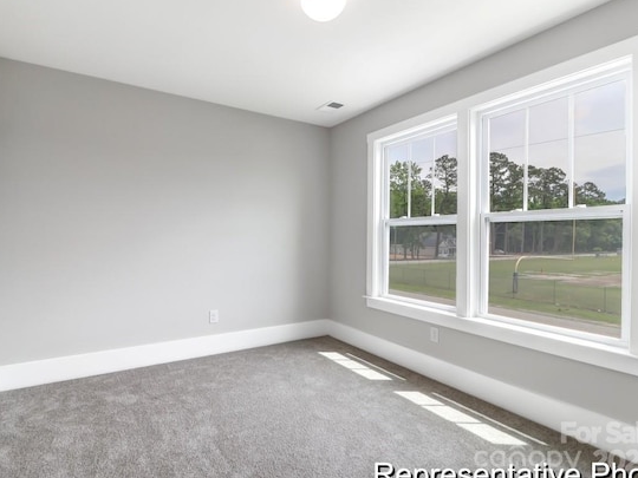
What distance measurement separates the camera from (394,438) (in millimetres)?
2219

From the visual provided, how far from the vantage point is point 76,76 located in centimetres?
301

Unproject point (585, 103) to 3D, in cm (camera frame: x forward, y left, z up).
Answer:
(239, -168, 86)

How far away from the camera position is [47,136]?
290 cm

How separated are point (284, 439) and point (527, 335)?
5.68 feet

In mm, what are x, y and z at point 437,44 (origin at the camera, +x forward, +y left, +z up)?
(2608, -828, 1367)

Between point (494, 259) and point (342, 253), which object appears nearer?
point (494, 259)

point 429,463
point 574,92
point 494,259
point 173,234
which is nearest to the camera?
point 429,463

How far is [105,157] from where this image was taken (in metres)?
3.14

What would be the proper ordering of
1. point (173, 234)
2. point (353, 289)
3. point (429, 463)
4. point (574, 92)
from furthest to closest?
point (353, 289) > point (173, 234) > point (574, 92) > point (429, 463)

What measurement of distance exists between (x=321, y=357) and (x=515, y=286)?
188 cm

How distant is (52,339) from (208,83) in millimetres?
2532

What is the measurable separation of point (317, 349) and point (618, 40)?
3358 mm

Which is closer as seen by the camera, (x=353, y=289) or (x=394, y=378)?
(x=394, y=378)

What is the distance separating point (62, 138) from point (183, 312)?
6.02 ft

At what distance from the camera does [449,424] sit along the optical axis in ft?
7.85

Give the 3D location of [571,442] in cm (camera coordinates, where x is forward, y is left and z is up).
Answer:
(223, -148, -120)

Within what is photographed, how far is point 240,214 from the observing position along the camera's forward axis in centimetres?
389

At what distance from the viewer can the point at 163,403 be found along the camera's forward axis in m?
2.60

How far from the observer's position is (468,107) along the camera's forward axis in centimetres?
290

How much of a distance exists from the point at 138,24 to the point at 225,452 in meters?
2.68

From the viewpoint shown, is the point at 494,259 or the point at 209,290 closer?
the point at 494,259

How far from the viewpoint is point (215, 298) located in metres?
3.73
